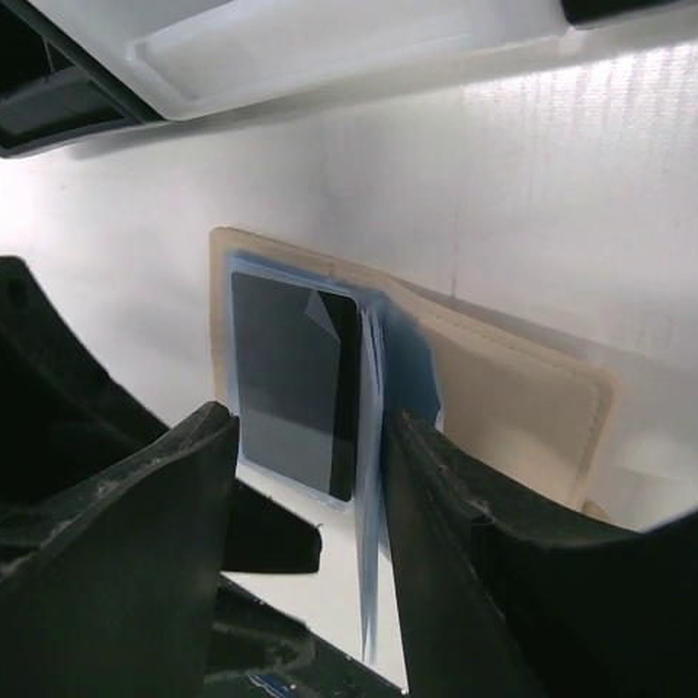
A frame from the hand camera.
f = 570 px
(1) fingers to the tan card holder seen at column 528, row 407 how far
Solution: The distance separating the tan card holder from the fingertips is 6.9 centimetres.
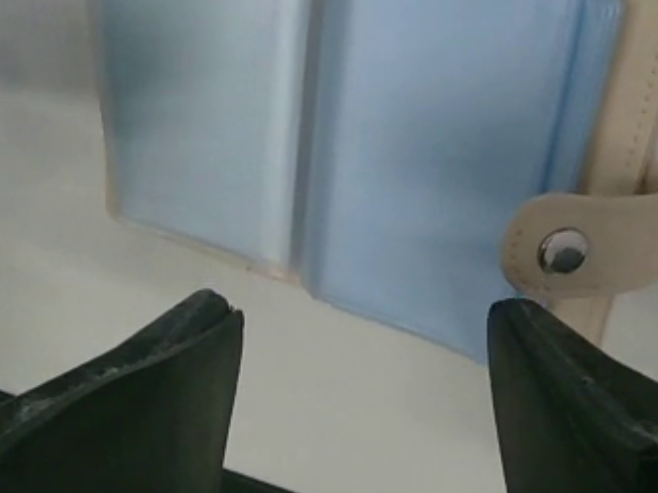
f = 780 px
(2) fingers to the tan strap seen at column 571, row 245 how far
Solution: The distance separating the tan strap seen at column 571, row 245 from the fingertips is 4.4 centimetres.
